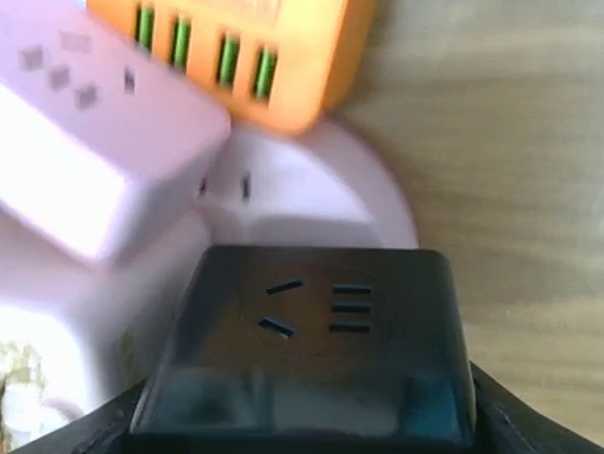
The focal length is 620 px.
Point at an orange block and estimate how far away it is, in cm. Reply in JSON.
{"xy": [254, 2], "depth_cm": 13.4}
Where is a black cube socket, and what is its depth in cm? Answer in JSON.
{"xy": [300, 445], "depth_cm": 10.1}
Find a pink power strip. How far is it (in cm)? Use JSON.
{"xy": [18, 91], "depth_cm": 11.1}
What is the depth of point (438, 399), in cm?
10.6
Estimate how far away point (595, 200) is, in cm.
16.7
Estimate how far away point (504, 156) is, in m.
0.167
